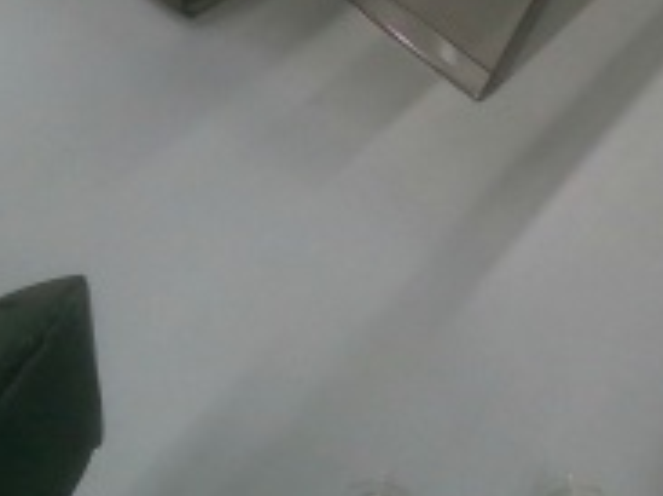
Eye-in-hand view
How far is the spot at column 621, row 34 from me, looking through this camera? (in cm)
20.5 centimetres.
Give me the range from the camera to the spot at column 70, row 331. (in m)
0.084 metres.
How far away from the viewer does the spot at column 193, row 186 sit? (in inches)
6.3 inches.
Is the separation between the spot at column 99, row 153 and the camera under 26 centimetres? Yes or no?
Yes.
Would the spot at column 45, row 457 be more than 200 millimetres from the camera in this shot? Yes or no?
No.
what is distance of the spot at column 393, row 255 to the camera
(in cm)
15.8 centimetres.
